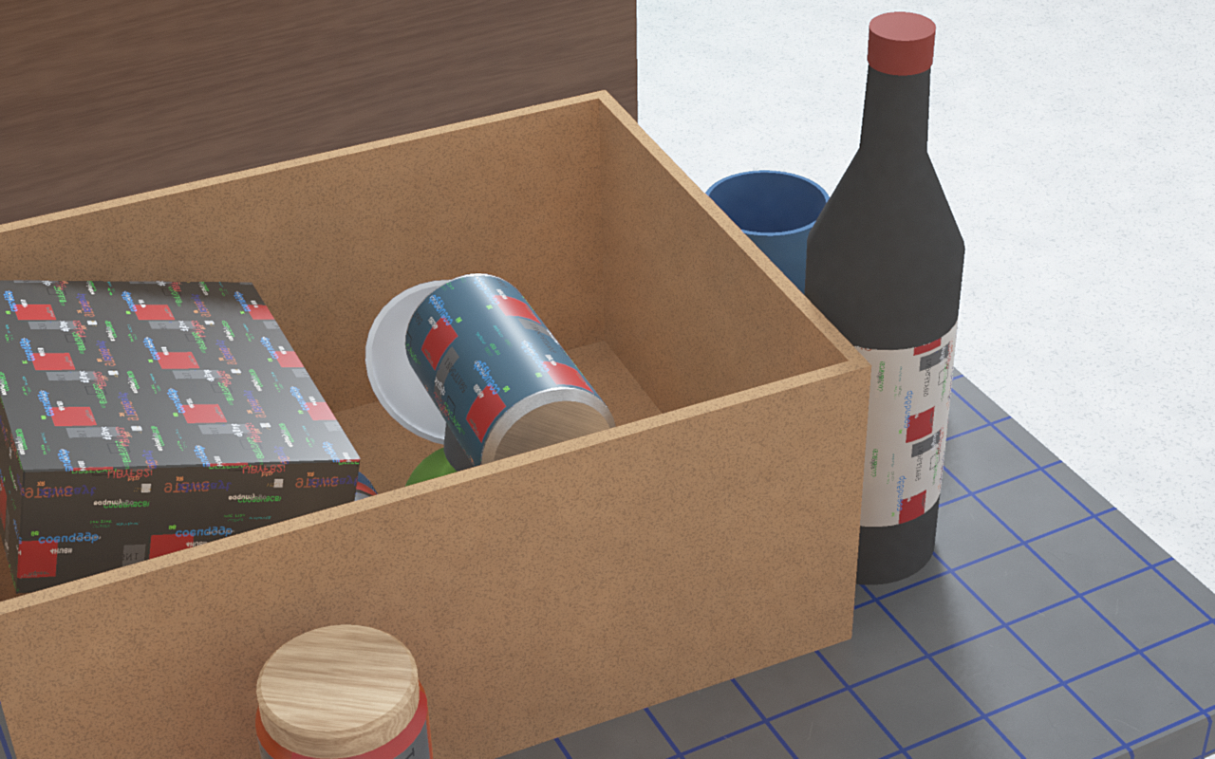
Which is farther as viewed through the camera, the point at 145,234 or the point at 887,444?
the point at 145,234

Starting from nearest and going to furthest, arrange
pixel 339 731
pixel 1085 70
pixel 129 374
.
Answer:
1. pixel 339 731
2. pixel 129 374
3. pixel 1085 70

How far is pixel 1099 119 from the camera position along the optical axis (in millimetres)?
2928

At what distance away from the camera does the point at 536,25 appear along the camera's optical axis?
142.5 centimetres

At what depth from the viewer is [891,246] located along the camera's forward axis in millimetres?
902

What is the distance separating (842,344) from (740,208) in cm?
33.5

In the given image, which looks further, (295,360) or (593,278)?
(593,278)

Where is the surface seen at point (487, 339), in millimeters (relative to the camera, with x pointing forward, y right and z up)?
(907, -56, 19)

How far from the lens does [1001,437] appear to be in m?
1.115

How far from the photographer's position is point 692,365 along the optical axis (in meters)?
1.070

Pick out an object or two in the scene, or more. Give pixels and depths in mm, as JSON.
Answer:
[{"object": "jar", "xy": [342, 698], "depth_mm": 760}, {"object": "can", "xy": [498, 371], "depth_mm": 886}]

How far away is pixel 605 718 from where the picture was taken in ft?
3.080

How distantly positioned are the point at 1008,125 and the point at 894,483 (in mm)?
2041

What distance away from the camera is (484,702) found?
89.8cm

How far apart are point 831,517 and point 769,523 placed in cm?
3.5

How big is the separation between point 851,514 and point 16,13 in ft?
2.146

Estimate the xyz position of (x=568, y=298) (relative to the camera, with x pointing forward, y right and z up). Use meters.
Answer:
(1.168, -0.024, 0.049)

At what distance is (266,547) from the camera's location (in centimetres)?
79.6
